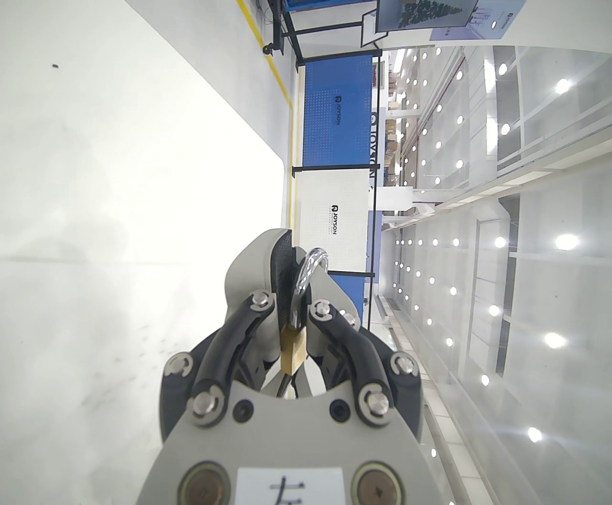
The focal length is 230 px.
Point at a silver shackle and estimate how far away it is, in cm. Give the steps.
Position in the image: (317, 257)
Opposite edges: (291, 326), (322, 248)
Size in the image = sqrt((322 - 291)^2 + (326 - 248)^2) = 84 px
Physical size ≈ 4.3 cm
Distance from the camera = focal length * physical size / size in the image = 230 * 4.3 / 84 = 11.8 cm
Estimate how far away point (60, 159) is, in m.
0.16
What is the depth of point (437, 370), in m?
5.07
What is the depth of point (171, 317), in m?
0.29
